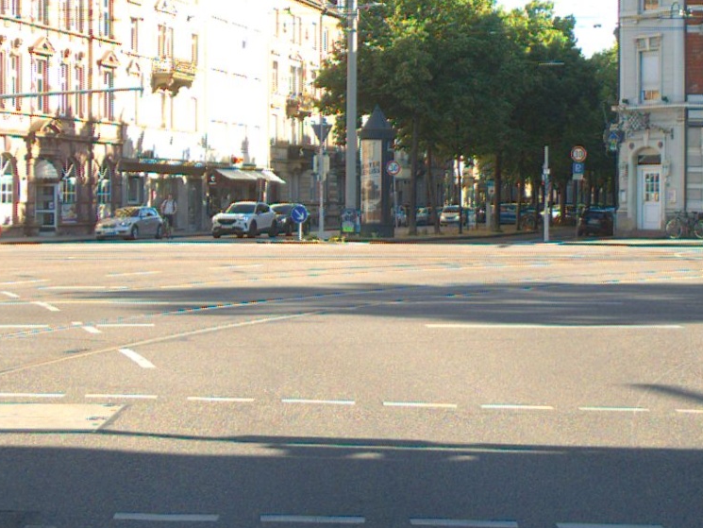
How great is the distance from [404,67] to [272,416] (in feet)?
186

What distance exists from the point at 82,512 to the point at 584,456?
10.3 ft

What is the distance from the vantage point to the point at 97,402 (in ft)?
34.2

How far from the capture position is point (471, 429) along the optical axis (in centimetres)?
964

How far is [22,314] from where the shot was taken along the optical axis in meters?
17.6

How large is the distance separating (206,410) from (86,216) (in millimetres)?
63712

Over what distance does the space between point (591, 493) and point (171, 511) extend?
2.12 meters

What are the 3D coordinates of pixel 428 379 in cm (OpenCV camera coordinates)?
(62, 87, 1217)

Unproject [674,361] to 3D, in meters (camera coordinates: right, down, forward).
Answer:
(2.87, 0.82, 13.59)

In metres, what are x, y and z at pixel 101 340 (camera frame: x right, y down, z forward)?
(-2.39, 0.70, 14.64)

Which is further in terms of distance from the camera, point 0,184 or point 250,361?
point 0,184

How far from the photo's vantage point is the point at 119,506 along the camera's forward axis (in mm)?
7281

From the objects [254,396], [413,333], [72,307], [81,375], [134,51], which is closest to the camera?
[254,396]

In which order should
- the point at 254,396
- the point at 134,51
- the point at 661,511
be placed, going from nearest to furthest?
the point at 661,511
the point at 254,396
the point at 134,51

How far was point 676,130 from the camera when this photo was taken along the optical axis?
57636 millimetres

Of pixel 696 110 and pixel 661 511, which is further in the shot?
pixel 696 110

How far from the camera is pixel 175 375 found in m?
12.1

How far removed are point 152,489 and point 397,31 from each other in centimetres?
6031

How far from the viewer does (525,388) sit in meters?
11.6

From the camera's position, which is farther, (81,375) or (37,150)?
(37,150)

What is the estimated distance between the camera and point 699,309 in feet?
62.9

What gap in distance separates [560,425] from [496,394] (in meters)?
1.40

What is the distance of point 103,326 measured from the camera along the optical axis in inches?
642
